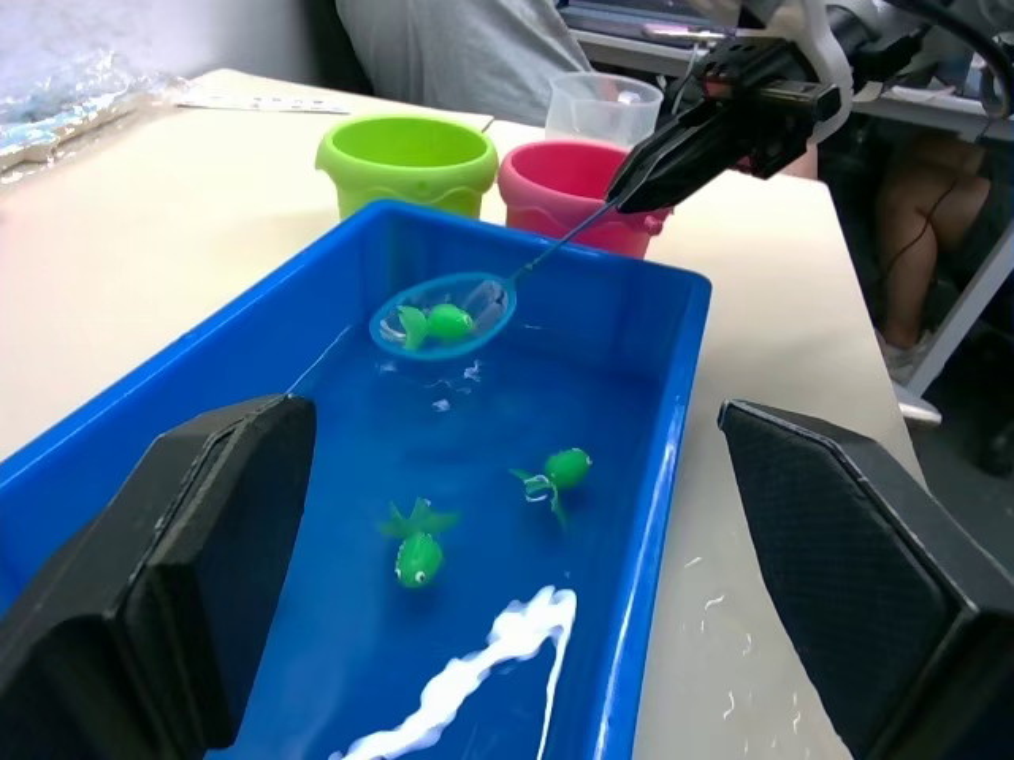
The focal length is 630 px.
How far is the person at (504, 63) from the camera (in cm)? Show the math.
Real size ~ 33.3 cm
Opposite edges: (360, 63), (590, 63)
Apparent size = 590 - 360 = 230 px
Depth = focal length * real size / apparent size = 630 * 33.3 / 230 = 91.2 cm
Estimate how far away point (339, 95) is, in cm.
73.1
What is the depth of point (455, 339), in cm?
31.8
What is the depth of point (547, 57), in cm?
88.3
